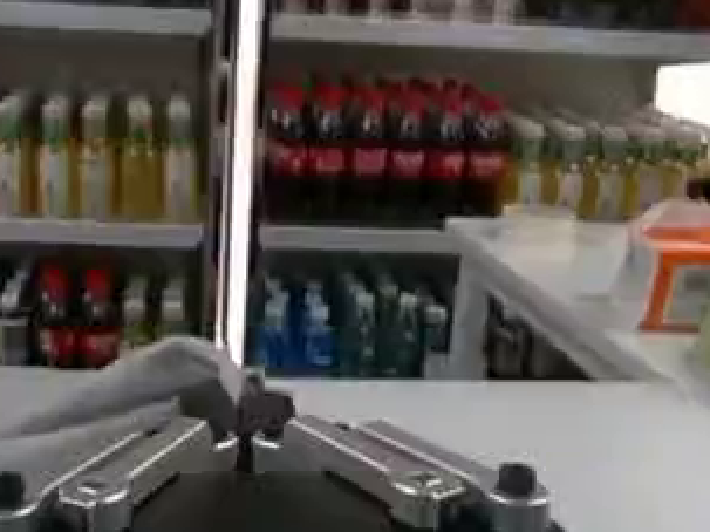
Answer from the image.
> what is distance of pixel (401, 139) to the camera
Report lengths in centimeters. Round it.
I'd say 138 cm.
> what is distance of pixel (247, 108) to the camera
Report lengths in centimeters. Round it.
I'd say 115 cm.
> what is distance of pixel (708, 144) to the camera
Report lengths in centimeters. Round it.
I'd say 153 cm.
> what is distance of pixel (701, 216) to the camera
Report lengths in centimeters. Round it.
I'd say 90 cm.
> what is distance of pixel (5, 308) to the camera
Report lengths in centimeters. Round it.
I'd say 127 cm.
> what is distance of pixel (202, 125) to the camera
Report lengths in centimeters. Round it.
I'd say 131 cm.
